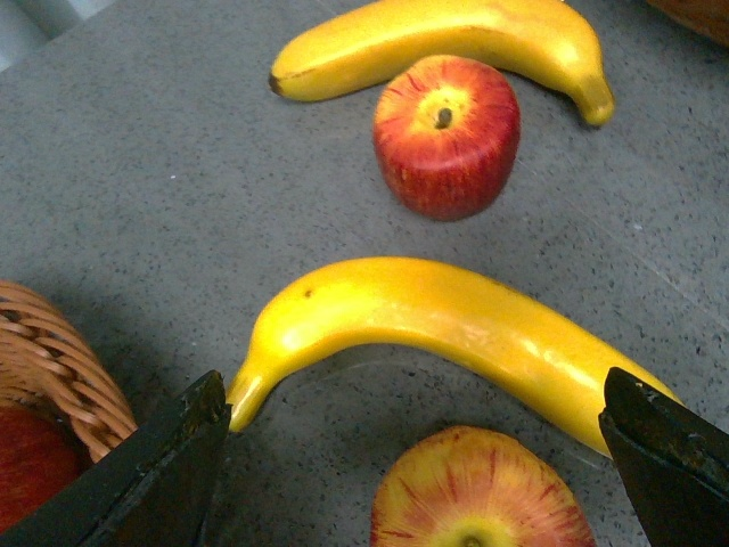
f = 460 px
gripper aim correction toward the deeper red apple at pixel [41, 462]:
0.13m left; 0.08m down.
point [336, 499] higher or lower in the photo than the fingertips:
Lower.
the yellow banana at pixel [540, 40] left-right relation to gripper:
Right.
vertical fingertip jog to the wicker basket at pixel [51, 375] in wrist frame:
0.04m down.
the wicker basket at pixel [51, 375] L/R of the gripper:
Left.
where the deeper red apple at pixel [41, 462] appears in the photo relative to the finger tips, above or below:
Below.
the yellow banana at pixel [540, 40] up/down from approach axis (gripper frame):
0.06m up.
